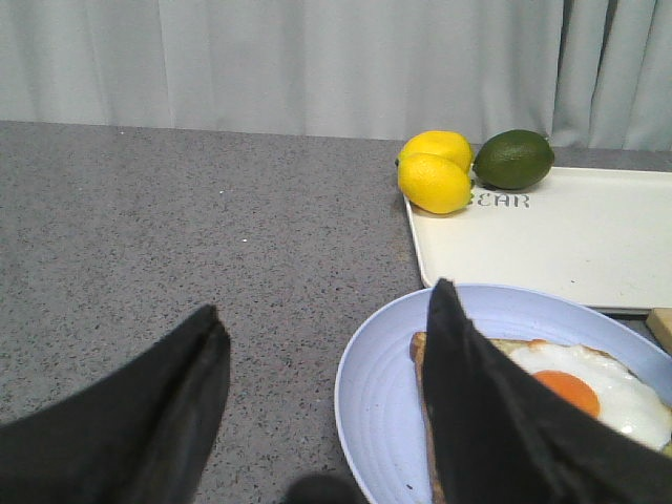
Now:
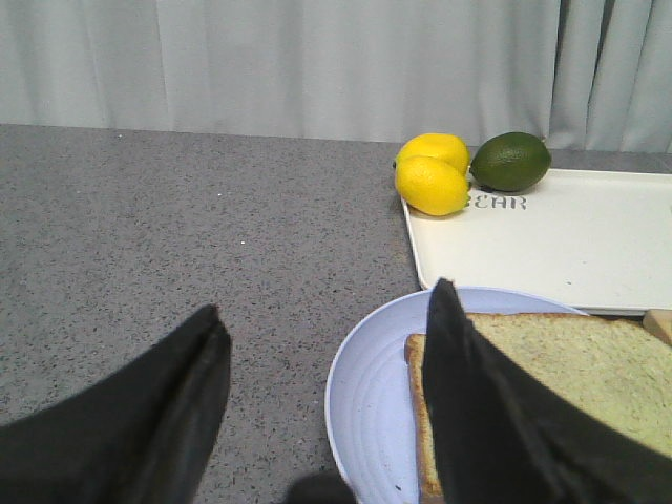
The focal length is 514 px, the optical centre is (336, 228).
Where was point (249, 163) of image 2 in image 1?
[251, 160]
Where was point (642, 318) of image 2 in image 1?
[645, 317]
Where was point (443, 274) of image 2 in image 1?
[444, 273]
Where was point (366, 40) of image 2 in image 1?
[369, 37]
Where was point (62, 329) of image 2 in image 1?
[64, 326]
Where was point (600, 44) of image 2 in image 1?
[603, 42]
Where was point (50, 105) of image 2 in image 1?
[52, 102]
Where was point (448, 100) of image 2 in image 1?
[451, 98]
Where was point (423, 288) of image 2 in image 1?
[426, 286]
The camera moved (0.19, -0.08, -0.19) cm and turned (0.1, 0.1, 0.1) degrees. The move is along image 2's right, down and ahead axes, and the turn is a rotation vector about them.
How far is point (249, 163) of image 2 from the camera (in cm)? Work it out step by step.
Same point in image 1: (251, 160)
Lens distortion: small
Corrected for the turn = (251, 160) rotated by (-0.1, -0.1, -0.1) degrees = (250, 161)
Disparity in y = 161 - 163 = -2 px, too small to triangulate
Depth by eye ≈ 64.5 cm
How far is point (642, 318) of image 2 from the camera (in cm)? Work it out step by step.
Same point in image 1: (645, 317)
Lens distortion: small
Corrected for the turn = (645, 317) rotated by (-0.1, -0.1, -0.1) degrees = (644, 317)
Disparity in x = 644 - 642 = 2 px, too small to triangulate
Depth by eye ≈ 41.7 cm
